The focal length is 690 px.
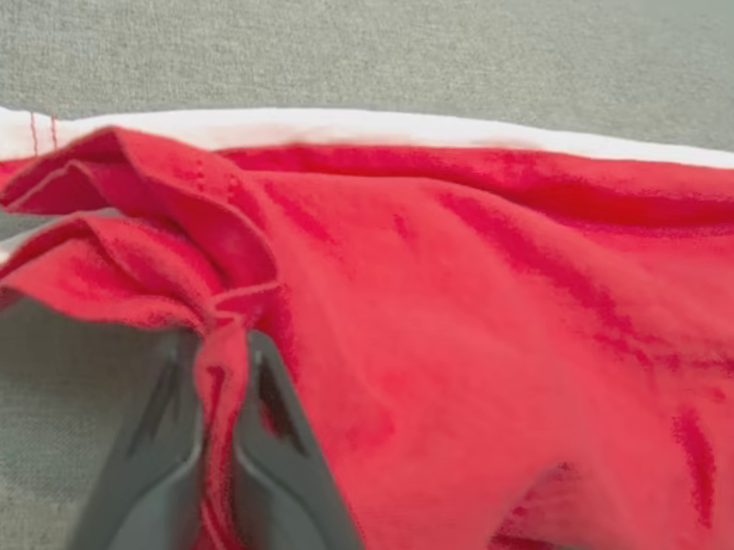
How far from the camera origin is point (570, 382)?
16.8 centimetres

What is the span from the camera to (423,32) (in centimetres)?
30.9

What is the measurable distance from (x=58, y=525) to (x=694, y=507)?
0.501 feet

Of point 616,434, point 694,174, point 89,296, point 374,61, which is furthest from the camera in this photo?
point 374,61

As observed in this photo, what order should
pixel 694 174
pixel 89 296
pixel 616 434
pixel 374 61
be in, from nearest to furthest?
pixel 89 296 < pixel 616 434 < pixel 694 174 < pixel 374 61

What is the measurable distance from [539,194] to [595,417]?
68 mm

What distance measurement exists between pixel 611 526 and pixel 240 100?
16.9 cm

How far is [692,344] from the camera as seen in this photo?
0.193 meters

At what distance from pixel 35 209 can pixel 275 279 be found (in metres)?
0.066

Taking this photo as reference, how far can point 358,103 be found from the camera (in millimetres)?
262

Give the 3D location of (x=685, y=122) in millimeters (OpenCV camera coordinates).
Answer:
(138, -67, 350)

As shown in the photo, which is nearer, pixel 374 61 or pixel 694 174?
pixel 694 174

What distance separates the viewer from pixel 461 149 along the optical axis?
202 millimetres

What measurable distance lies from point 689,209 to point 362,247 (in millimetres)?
118

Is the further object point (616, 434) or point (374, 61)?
point (374, 61)

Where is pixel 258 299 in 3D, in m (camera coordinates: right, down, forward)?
(-0.020, 0.004, 0.127)

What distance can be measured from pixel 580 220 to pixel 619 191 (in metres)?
0.013

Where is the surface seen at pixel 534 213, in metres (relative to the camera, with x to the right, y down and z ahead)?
(0.041, -0.015, 0.192)

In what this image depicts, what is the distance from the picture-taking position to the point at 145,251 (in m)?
0.126

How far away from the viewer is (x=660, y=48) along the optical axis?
393mm

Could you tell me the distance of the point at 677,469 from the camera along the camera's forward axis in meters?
0.184

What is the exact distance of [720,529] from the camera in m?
0.186
